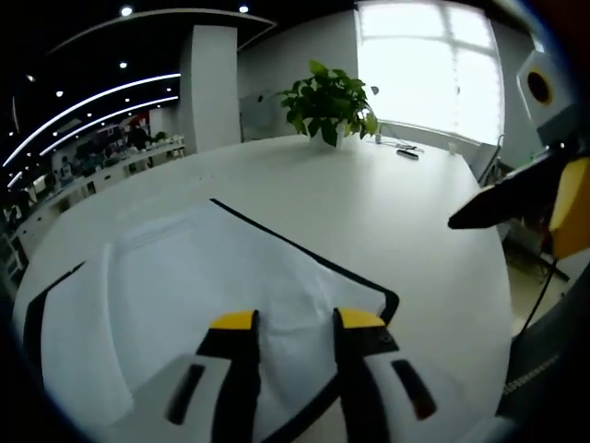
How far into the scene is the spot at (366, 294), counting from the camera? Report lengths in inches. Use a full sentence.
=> In camera coordinates, the spot at (366, 294) has a depth of 5.0 inches.
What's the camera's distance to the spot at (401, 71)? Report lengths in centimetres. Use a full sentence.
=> Looking through the camera, the spot at (401, 71) is about 146.5 centimetres away.
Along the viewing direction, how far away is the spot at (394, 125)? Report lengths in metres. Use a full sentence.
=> In camera coordinates, the spot at (394, 125) has a depth of 1.797 metres.
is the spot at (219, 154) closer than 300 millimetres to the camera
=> No
